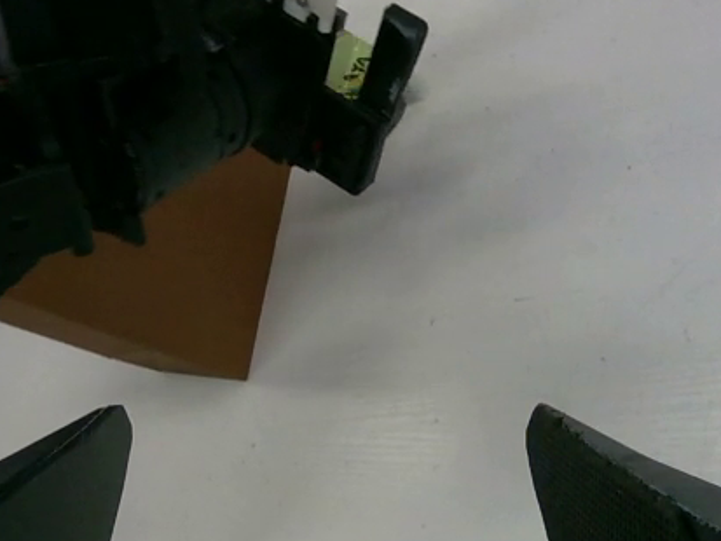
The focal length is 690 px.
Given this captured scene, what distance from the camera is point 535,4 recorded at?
1.664 ft

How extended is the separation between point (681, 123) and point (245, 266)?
1.035ft

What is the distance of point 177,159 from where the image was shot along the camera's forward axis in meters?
0.289

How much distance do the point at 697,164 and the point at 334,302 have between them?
254 millimetres

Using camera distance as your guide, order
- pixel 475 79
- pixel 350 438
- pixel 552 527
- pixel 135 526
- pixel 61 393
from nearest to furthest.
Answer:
pixel 552 527 < pixel 350 438 < pixel 475 79 < pixel 135 526 < pixel 61 393

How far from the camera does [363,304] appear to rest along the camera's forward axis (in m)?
0.501

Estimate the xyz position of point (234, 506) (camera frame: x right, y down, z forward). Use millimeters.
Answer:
(-96, 180, 506)

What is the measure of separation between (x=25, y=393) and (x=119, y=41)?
57.9 centimetres

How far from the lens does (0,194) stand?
0.239 metres

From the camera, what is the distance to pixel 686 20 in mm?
440

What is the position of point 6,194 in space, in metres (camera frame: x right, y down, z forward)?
(-0.126, -0.027, 0.240)

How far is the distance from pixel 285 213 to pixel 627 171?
269mm

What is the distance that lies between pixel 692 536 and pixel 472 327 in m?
0.368

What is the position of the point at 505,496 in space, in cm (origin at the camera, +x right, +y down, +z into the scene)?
(8.5, 13.3, 39.8)

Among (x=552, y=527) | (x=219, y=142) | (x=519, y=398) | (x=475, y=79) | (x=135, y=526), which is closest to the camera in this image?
(x=552, y=527)

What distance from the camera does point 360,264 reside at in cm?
51.5

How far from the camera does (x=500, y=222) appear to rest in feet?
1.514

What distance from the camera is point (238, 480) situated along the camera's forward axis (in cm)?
51.2

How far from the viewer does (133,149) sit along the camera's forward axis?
26.9 centimetres

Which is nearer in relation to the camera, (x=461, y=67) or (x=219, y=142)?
(x=219, y=142)

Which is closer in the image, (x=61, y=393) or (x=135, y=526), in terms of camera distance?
(x=135, y=526)

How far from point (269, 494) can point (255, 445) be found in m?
0.040

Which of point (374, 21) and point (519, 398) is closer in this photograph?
point (519, 398)
